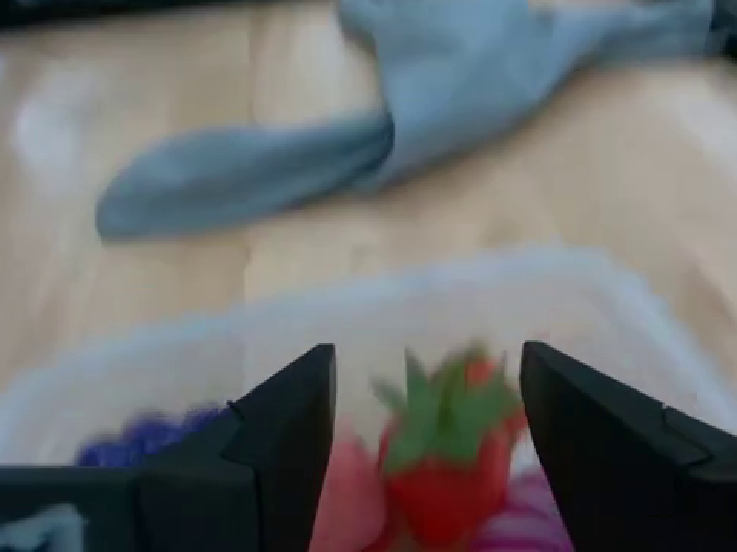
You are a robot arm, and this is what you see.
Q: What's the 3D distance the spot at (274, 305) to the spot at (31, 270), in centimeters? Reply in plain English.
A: The Euclidean distance from the spot at (274, 305) to the spot at (31, 270) measures 11.9 cm.
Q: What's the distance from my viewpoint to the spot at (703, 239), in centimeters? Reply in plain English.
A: By my estimate, the spot at (703, 239) is 21.2 cm from the camera.
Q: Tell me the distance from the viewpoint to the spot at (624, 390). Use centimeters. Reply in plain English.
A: From where the picture was taken, the spot at (624, 390) is about 7.8 cm away.
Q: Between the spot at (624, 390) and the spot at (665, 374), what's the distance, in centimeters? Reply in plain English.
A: The distance of the spot at (624, 390) from the spot at (665, 374) is about 11.5 cm.
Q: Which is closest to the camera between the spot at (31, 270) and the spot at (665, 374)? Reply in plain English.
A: Out of the spot at (31, 270) and the spot at (665, 374), closest to the camera is the spot at (665, 374).
